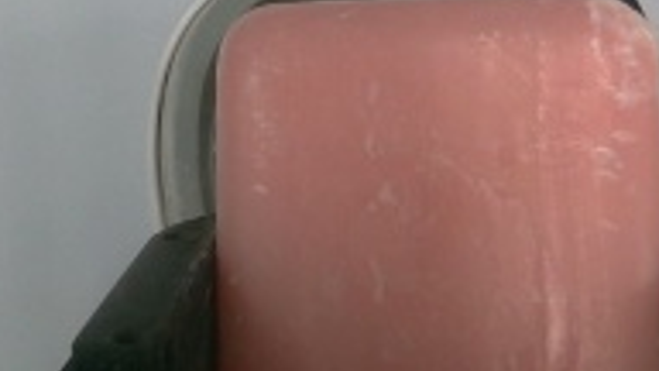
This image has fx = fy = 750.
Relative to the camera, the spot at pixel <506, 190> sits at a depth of 80 mm.
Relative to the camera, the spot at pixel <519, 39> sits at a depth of 83 mm.
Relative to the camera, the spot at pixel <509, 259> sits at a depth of 79 mm.
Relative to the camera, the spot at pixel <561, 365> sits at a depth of 78 mm.
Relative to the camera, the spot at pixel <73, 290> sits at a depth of 176 mm.
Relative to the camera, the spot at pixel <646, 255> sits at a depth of 81 mm.
